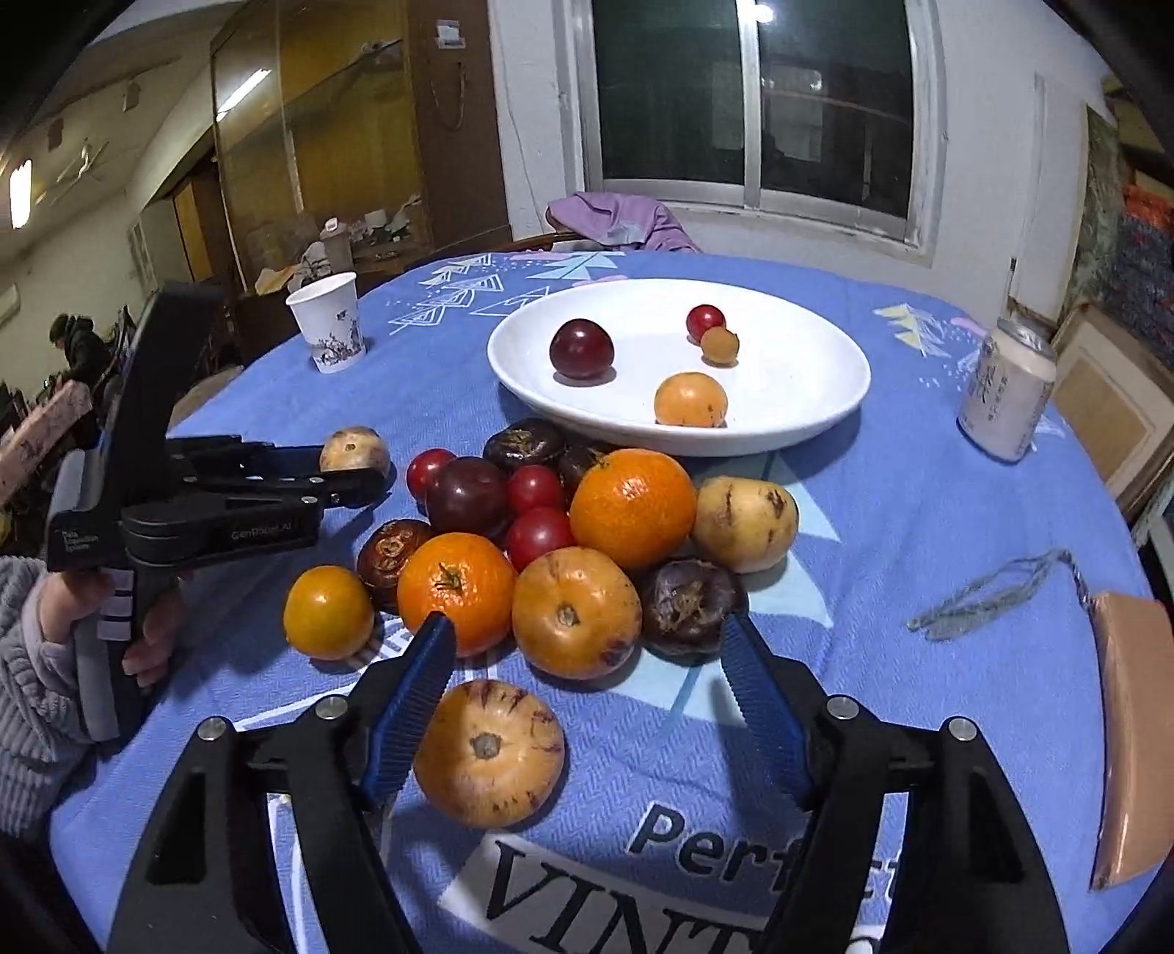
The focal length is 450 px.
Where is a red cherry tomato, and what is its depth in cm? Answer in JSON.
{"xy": [425, 465], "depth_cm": 21.1}
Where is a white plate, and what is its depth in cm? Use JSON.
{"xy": [800, 376], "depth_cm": 28.7}
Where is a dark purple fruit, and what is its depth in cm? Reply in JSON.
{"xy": [687, 601], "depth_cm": 15.3}
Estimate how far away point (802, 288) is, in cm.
44.6
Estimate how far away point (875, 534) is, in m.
0.190
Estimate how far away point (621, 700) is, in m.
0.146
